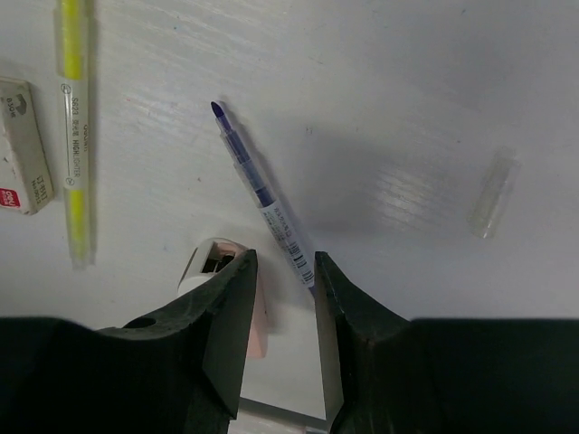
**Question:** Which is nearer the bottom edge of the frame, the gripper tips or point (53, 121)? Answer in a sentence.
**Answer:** The gripper tips are closer to the bottom edge than point (53, 121).

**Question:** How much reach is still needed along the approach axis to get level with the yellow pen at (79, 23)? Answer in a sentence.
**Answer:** The along-axis distance from the fingertips to the yellow pen at (79, 23) works out to 1.8 inches.

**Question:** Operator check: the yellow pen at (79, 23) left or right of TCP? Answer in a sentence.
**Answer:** In the photo, the yellow pen at (79, 23) is found to the left of the gripper.

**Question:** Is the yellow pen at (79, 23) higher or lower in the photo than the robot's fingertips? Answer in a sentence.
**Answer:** In the photo, the yellow pen at (79, 23) appears higher than the robot's fingertips.

